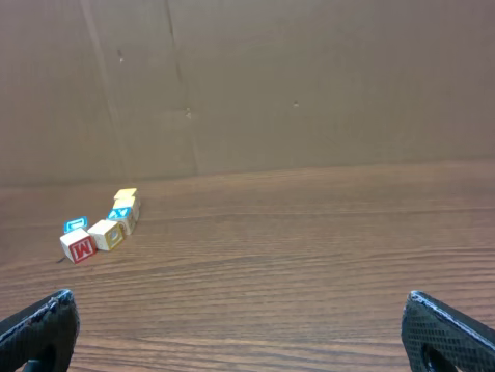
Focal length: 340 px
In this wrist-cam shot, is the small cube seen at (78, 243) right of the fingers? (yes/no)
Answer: No
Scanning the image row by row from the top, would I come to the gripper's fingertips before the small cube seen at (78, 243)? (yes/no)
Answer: No
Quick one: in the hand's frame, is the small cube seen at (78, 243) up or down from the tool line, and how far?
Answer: Down: 17.9 cm
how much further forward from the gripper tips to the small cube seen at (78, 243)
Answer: About 29.3 cm
